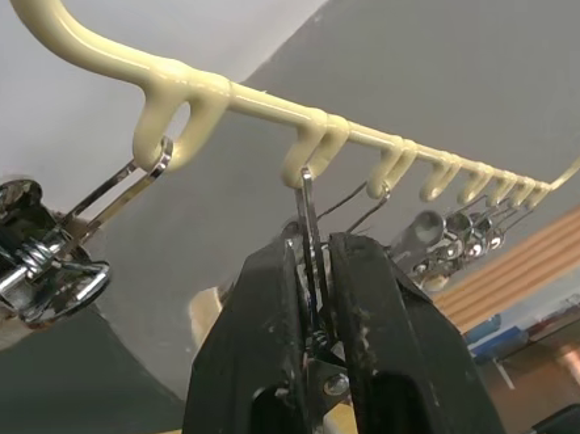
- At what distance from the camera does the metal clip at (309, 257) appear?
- 10.2 centimetres
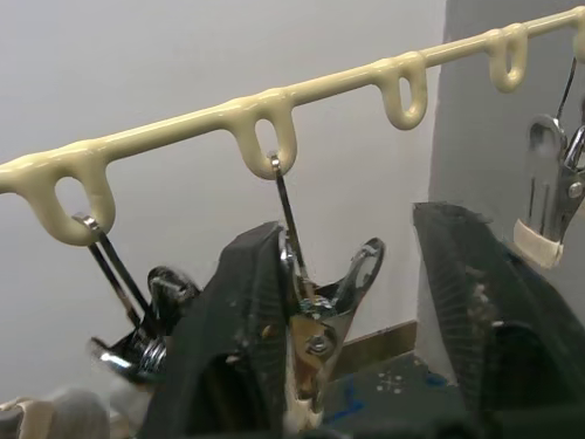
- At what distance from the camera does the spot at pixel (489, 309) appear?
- 6.9 centimetres
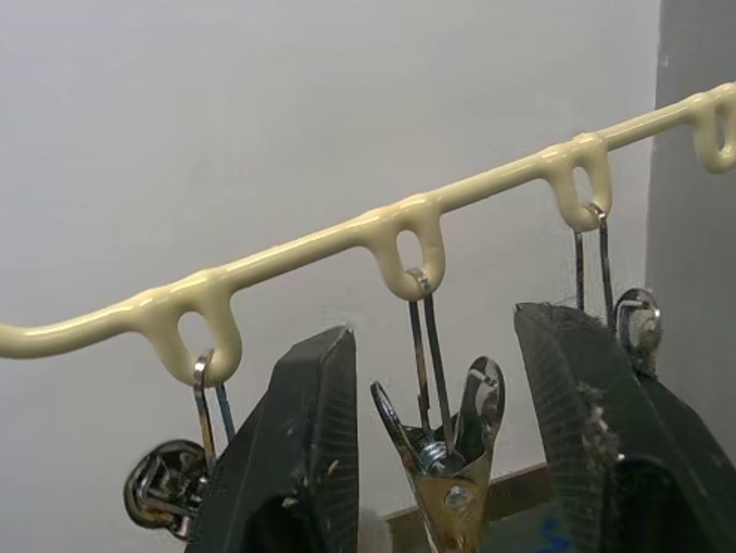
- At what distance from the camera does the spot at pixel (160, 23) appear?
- 67.0 centimetres
